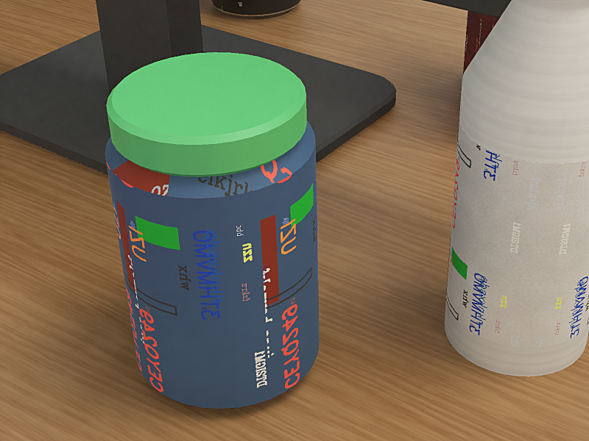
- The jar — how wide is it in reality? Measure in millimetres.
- 71 millimetres
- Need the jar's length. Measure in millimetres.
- 132 millimetres
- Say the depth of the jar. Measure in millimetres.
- 320 millimetres
